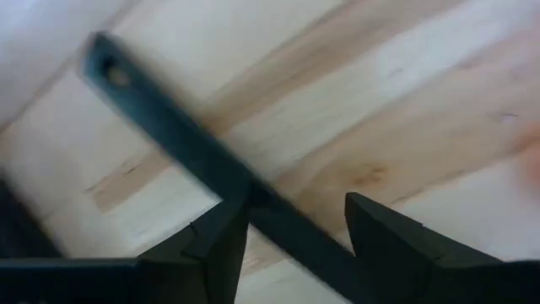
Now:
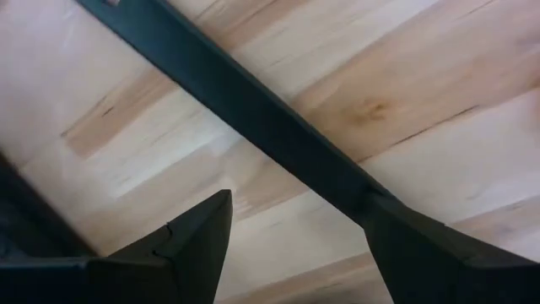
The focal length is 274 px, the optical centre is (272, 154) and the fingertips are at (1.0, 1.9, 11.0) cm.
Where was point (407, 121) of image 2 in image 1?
[403, 182]
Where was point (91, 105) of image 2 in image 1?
[117, 164]
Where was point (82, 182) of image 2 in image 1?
[100, 235]
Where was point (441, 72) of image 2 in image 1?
[431, 139]
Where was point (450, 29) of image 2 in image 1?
[437, 103]
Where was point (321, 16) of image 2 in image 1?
[319, 95]
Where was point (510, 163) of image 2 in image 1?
[505, 221]
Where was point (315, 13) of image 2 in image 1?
[314, 94]
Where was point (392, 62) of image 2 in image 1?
[386, 131]
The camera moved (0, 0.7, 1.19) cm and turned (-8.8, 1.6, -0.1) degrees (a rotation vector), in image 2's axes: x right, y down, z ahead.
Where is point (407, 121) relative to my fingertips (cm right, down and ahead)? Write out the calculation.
In image 1: (403, 182)
Lens distortion: small
With the camera's turn undone = (403, 182) rotated by (8.8, -1.6, 0.1) degrees = (393, 140)
Shift in y = 140 - 121 = 19 px
Pixels from centre = 140 - 154 = -14 px
Depth = (focal length * move down - pixels from centre * move ahead) / shift = (274 * 0.7 - (-14) * 1.19) / 19 = (191.8 - (-16.66)) / 19 = 208.46 / 19 = 11.0 cm
Right of the camera = (x - centre x) * depth / focal length = (407 - 272) * 11.0 / 274 = 5.4 cm
Down from the camera = (y - centre y) * depth / focal length = (121 - 154) * 11.0 / 274 = -1.3 cm
Offset = (right, down, depth) - fingertips = (5.4, -1.3, 11.0) - (1.0, 1.9, 11.0) = (4.4, -3.2, 0.0) cm
Is that point where the fingertips would close? no
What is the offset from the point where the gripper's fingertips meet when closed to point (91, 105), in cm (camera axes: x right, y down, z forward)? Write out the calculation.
In image 1: (117, 164)
Lens distortion: small, but the parallax is too slight for a reliable depth
Estimated depth ~ 12.9 cm
Right of the camera = (x - centre x) * depth / focal length = (91 - 272) * 12.9 / 274 = -8.5 cm
Down from the camera = (y - centre y) * depth / focal length = (105 - 154) * 12.9 / 274 = -2.3 cm
Offset = (right, down, depth) - fingertips = (-8.5, -2.3, 12.9) - (1.0, 1.9, 11.0) = (-9.5, -4.2, 1.9) cm
Is that point where the fingertips would close? no
